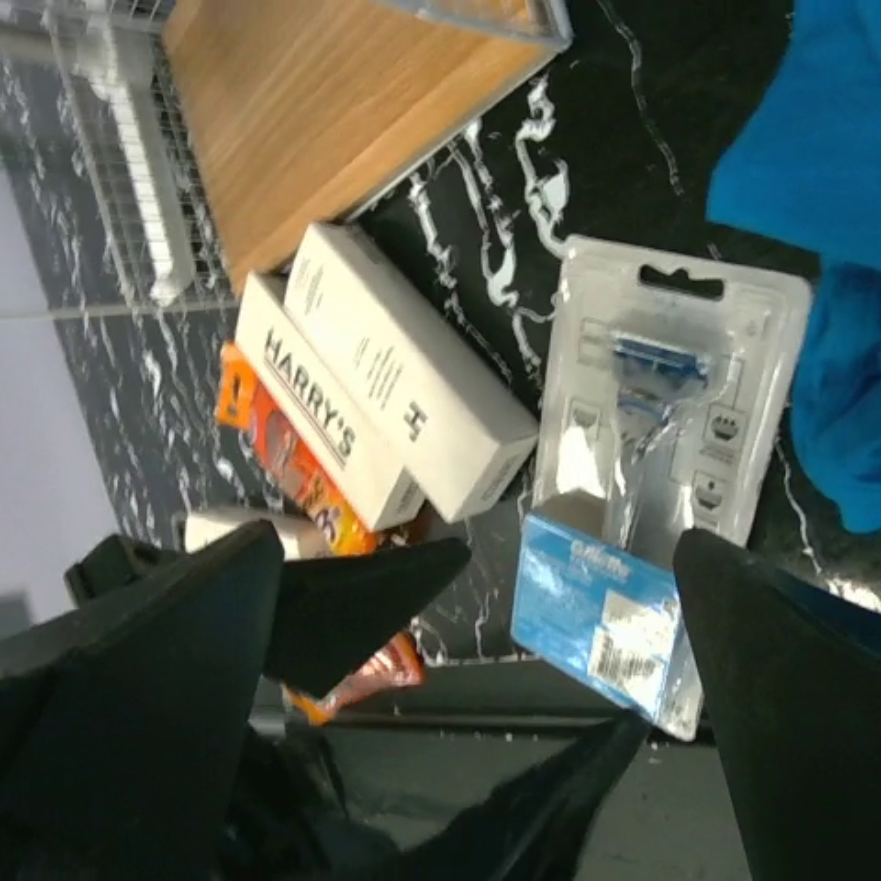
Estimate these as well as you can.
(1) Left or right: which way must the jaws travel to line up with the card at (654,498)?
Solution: right
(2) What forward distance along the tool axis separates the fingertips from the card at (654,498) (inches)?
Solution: approximately 3.8 inches
